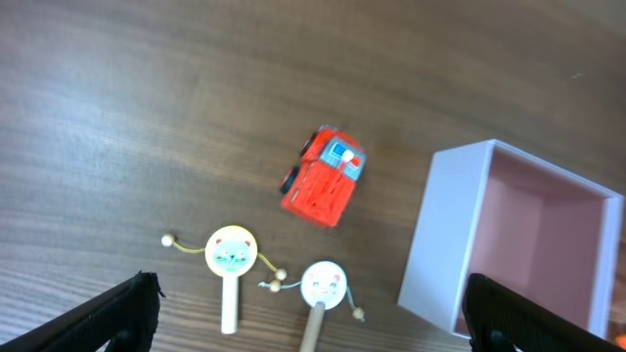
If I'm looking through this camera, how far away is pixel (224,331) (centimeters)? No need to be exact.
The depth is 30 centimeters.
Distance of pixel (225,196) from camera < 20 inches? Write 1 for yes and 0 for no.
1
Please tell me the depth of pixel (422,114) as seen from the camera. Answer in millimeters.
Close to 400 millimeters.
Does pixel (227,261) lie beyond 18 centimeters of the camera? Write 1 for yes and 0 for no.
1
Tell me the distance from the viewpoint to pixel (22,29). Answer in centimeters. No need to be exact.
29 centimeters, roughly.
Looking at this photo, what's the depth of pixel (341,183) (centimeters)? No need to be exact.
Pixel (341,183) sits about 29 centimeters away.
